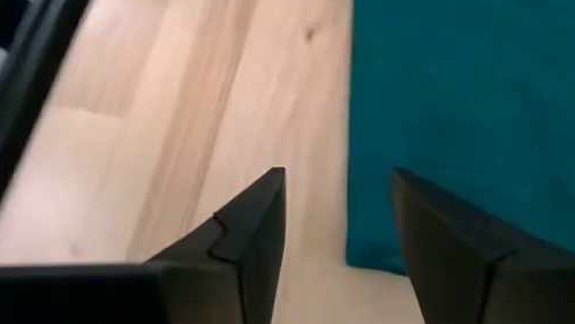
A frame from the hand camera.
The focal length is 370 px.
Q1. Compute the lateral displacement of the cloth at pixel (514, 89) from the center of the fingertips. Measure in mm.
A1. 73 mm right

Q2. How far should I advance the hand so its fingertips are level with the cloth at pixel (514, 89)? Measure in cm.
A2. 4.9 cm

